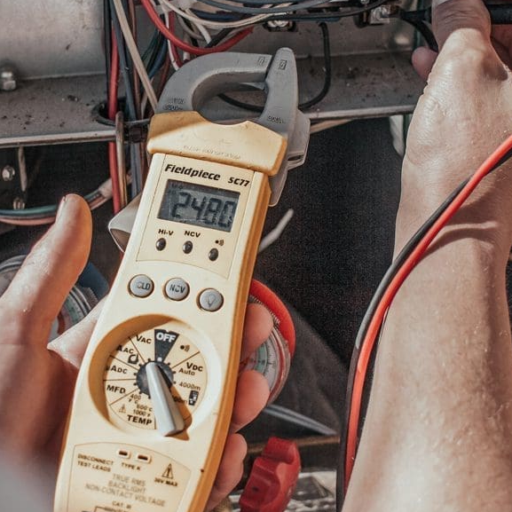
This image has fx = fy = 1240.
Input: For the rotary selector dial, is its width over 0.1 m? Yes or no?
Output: no
